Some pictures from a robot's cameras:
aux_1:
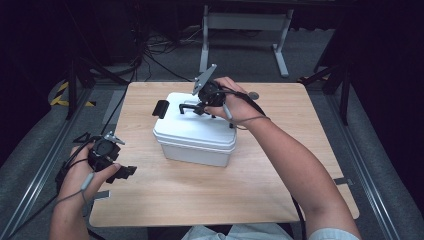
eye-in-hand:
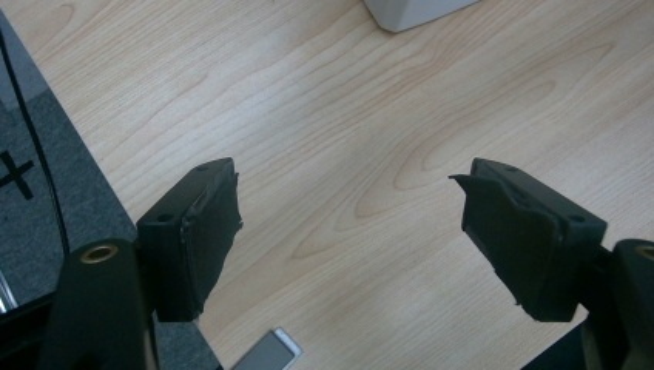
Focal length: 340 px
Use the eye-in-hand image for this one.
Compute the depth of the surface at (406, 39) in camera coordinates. 22.2 cm
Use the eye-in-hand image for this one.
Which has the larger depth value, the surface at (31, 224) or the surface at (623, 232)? the surface at (31, 224)
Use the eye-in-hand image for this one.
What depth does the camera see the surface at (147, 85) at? 21.8 cm
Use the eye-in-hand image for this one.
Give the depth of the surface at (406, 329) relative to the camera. 20.1 cm
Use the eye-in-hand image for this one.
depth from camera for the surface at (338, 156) 21.3 cm
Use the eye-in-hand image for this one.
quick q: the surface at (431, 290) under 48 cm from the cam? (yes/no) yes
